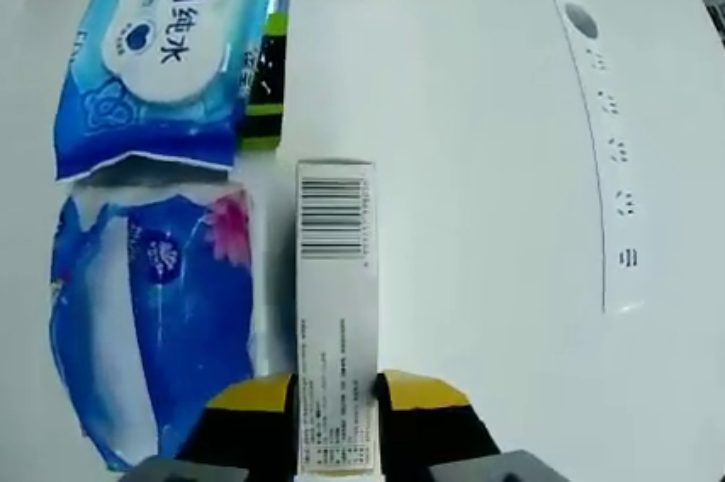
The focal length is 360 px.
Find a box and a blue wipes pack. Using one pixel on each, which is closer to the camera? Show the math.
Box: at (338, 224), depth: about 12.0 cm
Blue wipes pack: at (172, 28), depth: about 14.8 cm
Compare the depths: 12.0 < 14.8
Answer: box
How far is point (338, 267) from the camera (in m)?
0.118
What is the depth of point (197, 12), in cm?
15.0
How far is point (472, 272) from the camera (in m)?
0.188
